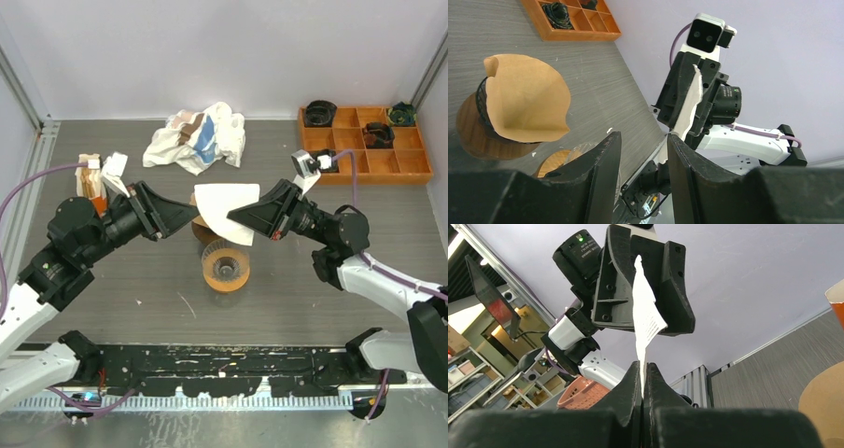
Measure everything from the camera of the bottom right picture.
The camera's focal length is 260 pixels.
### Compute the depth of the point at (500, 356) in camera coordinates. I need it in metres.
~3.922 m

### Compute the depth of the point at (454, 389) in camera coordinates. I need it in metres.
~3.192 m

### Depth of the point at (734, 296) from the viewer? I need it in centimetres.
~73.8 cm

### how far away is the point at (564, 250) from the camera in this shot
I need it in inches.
~12.5 in

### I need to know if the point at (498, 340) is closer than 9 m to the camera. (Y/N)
Y

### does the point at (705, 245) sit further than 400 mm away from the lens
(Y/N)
Y

